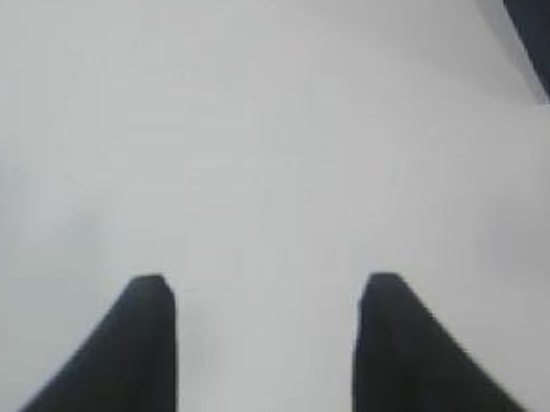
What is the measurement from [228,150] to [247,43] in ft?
0.172

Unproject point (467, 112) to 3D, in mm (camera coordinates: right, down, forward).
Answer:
(71, -34, 338)

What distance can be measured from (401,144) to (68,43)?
141 mm

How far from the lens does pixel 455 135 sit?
33.3 cm

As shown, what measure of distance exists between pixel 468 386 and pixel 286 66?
27.3 centimetres

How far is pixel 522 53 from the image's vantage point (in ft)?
1.155

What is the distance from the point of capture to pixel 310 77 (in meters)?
0.350

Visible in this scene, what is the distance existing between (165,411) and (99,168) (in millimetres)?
232

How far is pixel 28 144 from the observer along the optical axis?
1.116 feet

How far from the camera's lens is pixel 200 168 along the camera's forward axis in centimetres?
33.0

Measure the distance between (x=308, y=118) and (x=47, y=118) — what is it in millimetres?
100

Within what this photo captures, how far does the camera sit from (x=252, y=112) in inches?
13.51

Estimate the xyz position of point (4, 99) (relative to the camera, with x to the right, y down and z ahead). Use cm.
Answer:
(-10.5, -4.1, 35.2)

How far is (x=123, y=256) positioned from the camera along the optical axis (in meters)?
0.312

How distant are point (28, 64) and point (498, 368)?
0.688ft

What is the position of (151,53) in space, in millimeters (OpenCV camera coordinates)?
(-49, -61, 361)

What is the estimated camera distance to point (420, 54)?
35.4cm

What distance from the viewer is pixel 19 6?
1.245 feet
